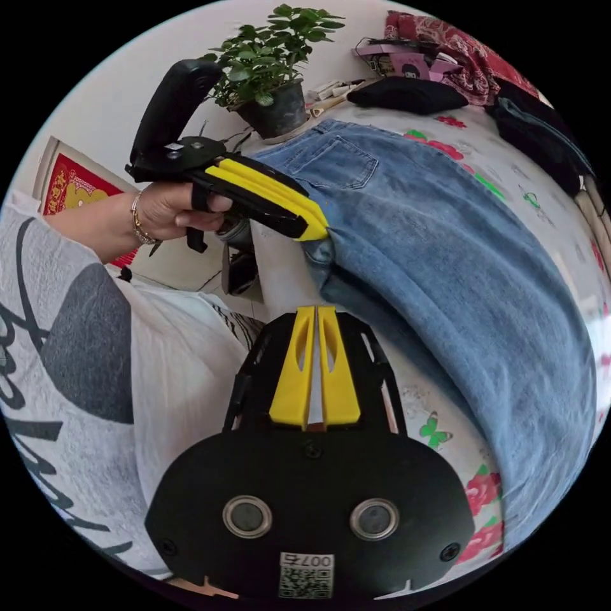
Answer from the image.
Between the surface at <342, 188> and the surface at <298, 384>, the object deeper in the scene is the surface at <342, 188>.
A straight line from the surface at <412, 333> to the surface at <337, 208> would be 6.7 inches long.
In this image, the depth of the surface at <337, 208> is roughly 8.0 inches.
The surface at <412, 333> sits 5.5 inches from the camera.
The surface at <440, 198> is at a depth of 6.0 inches.
The surface at <378, 419> has a depth from the camera of 2.2 inches.
